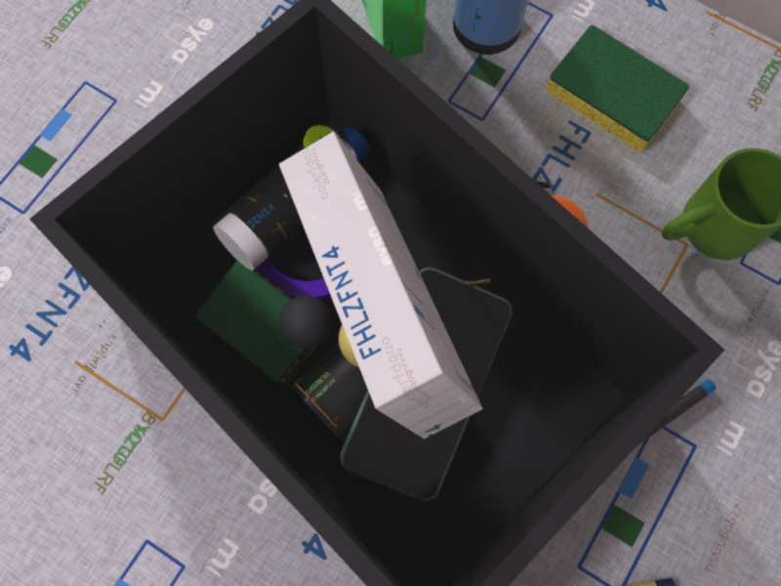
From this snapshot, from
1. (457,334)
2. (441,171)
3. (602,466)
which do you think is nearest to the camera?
(602,466)

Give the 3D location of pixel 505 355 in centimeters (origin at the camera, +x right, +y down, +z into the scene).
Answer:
(9.6, 5.3, 69.0)

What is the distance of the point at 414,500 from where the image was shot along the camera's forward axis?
0.66m

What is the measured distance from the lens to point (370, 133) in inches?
27.47

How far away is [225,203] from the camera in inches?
28.25

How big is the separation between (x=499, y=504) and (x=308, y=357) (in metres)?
0.19

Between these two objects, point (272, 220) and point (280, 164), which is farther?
point (272, 220)

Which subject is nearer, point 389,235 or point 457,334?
point 389,235

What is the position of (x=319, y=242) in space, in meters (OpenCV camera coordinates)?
(-0.043, -0.030, 0.499)

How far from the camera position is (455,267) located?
71.3 centimetres

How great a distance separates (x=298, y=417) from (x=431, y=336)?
24.3 centimetres

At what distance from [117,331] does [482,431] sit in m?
0.32

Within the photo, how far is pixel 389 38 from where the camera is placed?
0.74 meters

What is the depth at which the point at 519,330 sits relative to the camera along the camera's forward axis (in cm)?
69.7

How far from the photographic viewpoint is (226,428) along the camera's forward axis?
0.51 metres

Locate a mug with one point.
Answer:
[743,195]

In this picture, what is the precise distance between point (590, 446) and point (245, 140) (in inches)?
14.05

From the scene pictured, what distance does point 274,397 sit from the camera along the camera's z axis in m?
0.68
